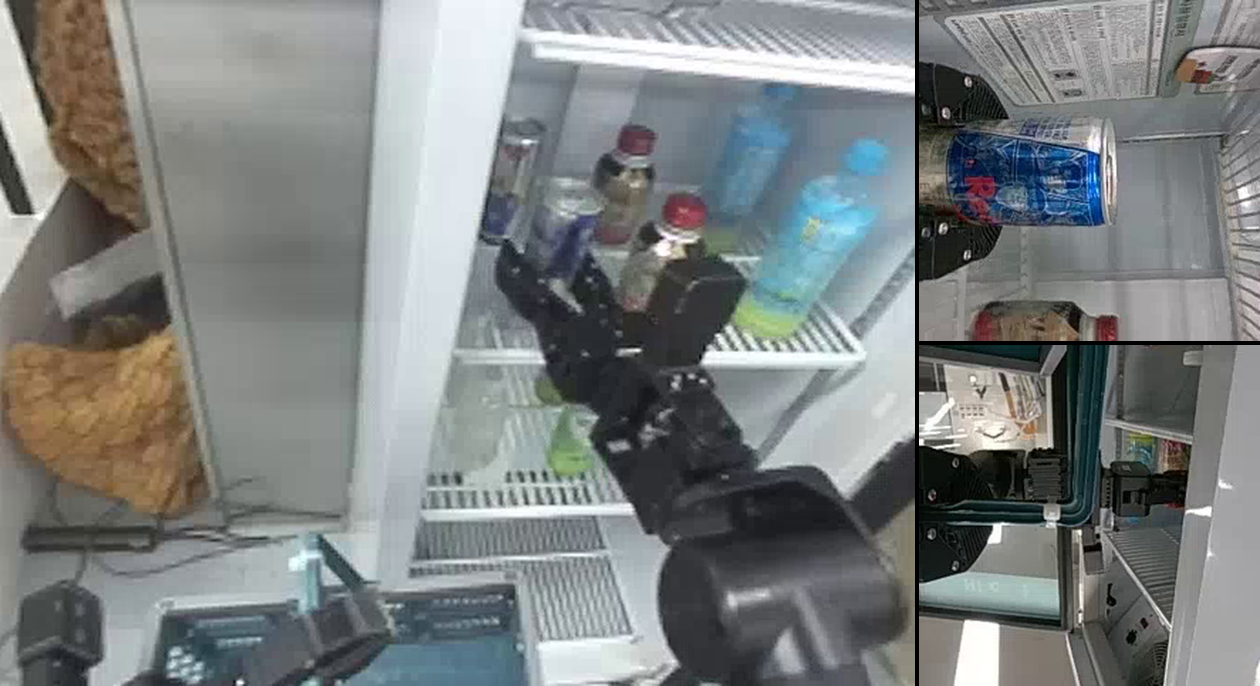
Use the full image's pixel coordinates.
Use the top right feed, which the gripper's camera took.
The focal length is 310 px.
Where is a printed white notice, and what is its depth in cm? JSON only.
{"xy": [1083, 56], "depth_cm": 23.2}
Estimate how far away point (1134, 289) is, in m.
0.411
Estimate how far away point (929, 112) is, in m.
0.125
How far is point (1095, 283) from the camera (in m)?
0.418
